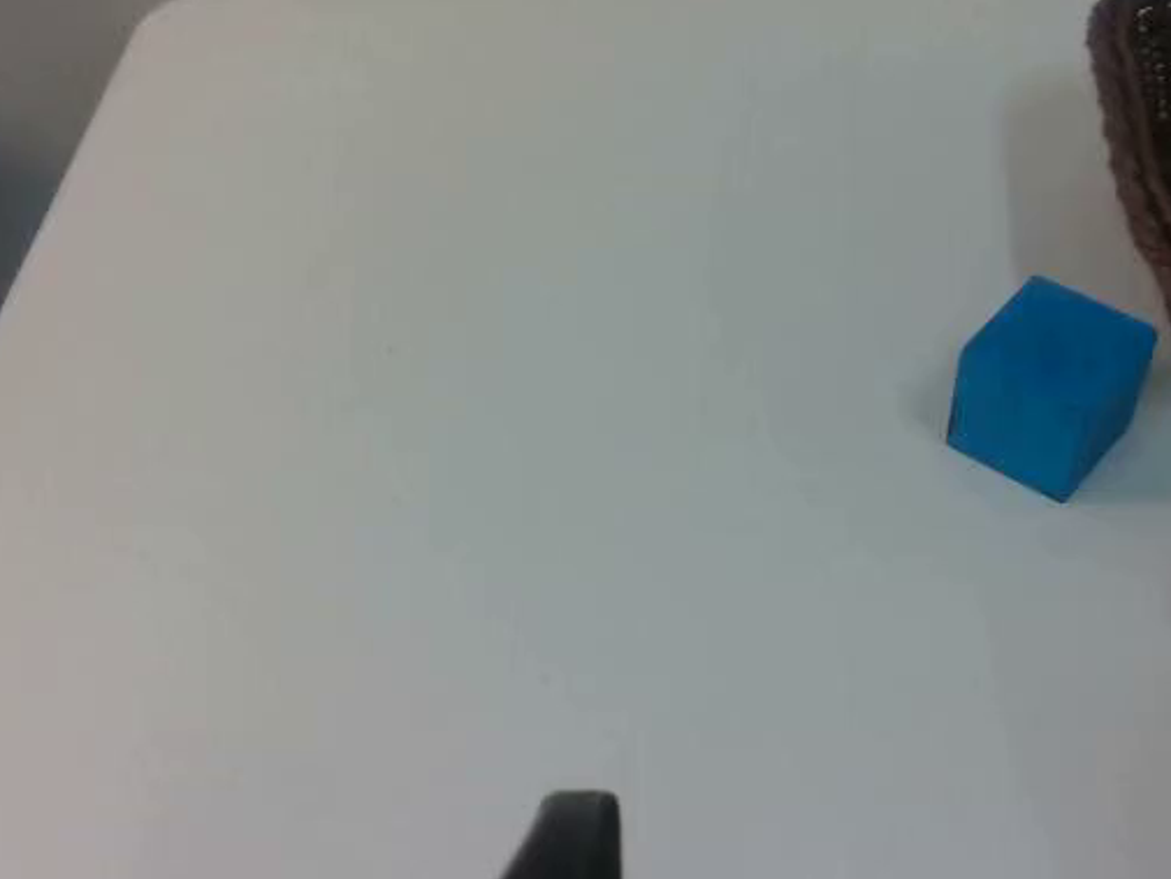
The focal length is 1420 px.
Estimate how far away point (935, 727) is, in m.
0.452
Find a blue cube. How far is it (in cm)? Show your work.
Pixel: (1046, 386)
Edge pixels: (1001, 474), (1090, 298)
Span in pixels = sqrt((1090 - 1001)^2 + (474 - 298)^2) = 197 px
Physical span ≈ 6.9 cm
Depth = focal length * physical span / span in pixels = 1420 * 6.9 / 197 = 49.7 cm
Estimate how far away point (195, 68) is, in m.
0.715
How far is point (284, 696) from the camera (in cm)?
47.1
